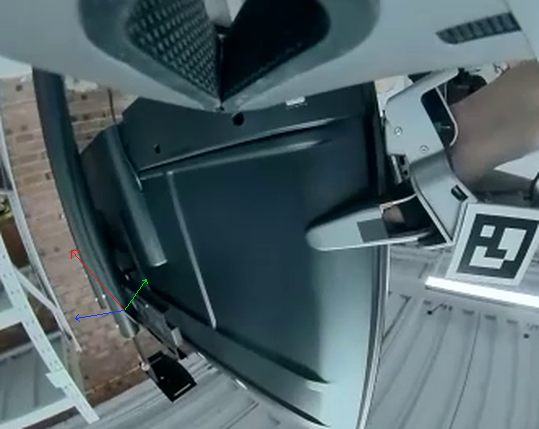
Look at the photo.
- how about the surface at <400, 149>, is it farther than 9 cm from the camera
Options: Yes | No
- Yes
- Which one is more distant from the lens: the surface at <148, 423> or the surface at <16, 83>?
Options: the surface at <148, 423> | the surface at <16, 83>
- the surface at <148, 423>
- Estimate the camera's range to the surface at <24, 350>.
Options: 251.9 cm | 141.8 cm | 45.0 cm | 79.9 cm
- 79.9 cm
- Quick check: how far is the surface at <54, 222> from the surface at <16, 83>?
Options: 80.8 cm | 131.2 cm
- 80.8 cm
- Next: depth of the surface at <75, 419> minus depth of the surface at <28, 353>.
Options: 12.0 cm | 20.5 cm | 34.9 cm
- 20.5 cm
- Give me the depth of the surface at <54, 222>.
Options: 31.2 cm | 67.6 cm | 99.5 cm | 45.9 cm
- 99.5 cm
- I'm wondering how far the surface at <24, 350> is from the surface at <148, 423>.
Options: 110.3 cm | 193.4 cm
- 110.3 cm
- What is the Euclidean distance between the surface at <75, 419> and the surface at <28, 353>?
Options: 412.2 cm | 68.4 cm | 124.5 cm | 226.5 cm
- 68.4 cm
